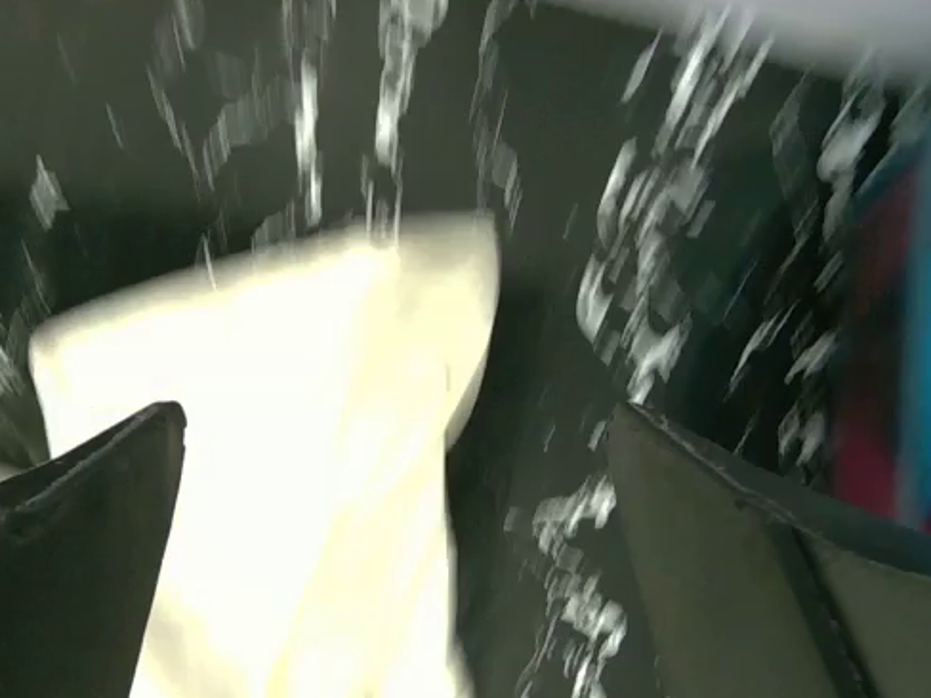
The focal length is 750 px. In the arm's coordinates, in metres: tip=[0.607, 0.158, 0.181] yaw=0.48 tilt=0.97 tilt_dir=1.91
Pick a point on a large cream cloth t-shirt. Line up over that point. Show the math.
Large cream cloth t-shirt: pixel (321, 361)
Going straight down, the gripper lands at: (323, 406)
Gap right in the picture ≈ -0.001 m
Gap up in the picture ≈ 0.017 m
Picture right, in the arm's axes = (cos(yaw), sin(yaw)) = (cos(0.48), sin(0.48)) = (0.887, 0.462)
Picture up, in the arm's axes = (-sin(yaw), cos(yaw)) = (-0.462, 0.887)
Move = gap right * picture right + gap up * picture up = -0.001 * (0.887, 0.462) + 0.017 * (-0.462, 0.887) = (-0.009, 0.015) m
Goal = tip + move = (0.607, 0.158) + (-0.009, 0.015) = (0.598, 0.173) m
Distance to move = sqrt((-0.009)^2 + 0.015^2) = 0.017 m
Lined up before moving (within 0.02 m)? 0.017 < 0.02, so yes
